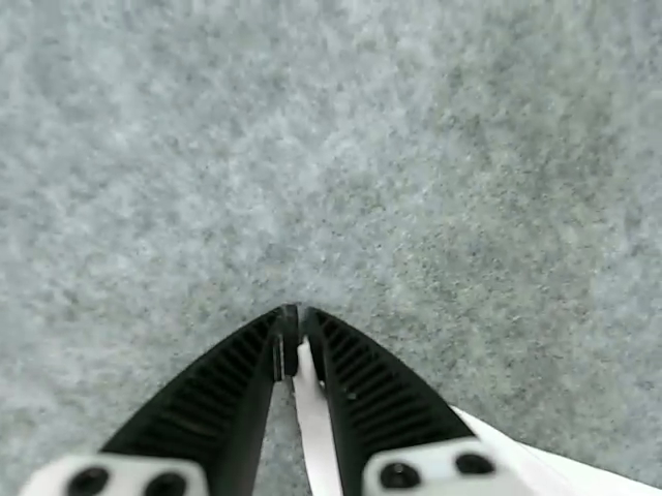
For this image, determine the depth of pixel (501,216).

12.2 cm.

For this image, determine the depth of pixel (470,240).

12.3 cm.

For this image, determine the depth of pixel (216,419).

8.9 cm.

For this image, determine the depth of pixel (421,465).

7.4 cm.

